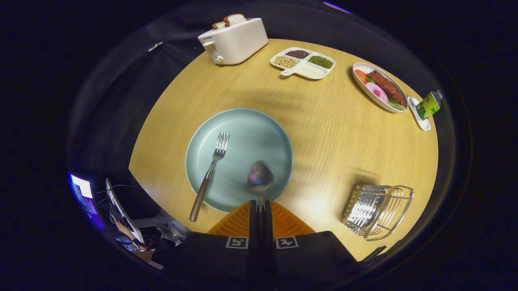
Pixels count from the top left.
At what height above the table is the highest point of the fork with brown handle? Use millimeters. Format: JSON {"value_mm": 49}
